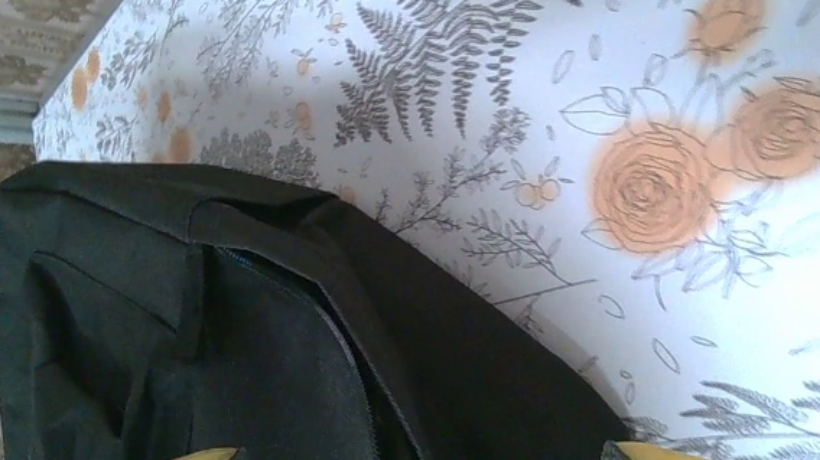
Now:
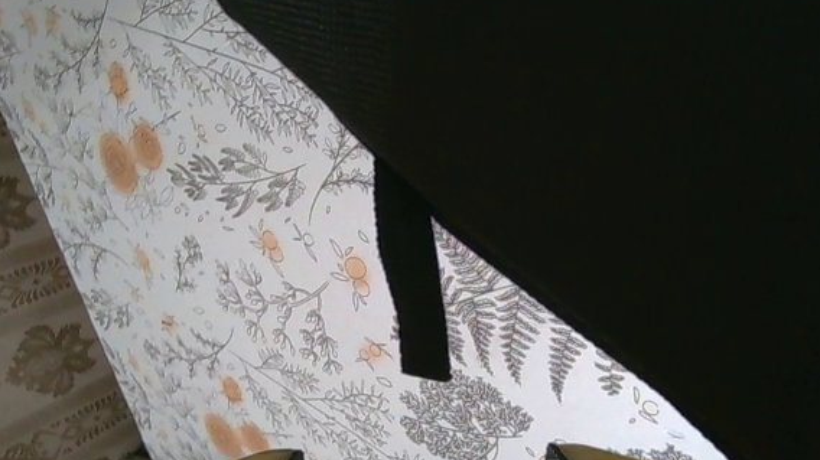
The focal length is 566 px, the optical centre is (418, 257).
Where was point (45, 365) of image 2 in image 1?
out of view
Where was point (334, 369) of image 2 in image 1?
out of view
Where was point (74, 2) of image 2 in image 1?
hidden
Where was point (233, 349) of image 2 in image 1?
out of view
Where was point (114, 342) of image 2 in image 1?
out of view
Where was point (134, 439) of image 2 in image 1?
out of view
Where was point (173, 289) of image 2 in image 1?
out of view
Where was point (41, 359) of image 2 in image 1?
out of view
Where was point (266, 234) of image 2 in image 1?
out of view
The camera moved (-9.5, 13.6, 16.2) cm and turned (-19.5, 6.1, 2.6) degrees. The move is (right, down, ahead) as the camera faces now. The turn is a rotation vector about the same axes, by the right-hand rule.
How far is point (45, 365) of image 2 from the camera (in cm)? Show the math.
In image 1: out of view, so can't triangulate
Depth ~ 50.3 cm
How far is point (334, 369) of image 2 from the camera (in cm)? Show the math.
In image 1: out of view, so can't triangulate
Depth ~ 30.3 cm
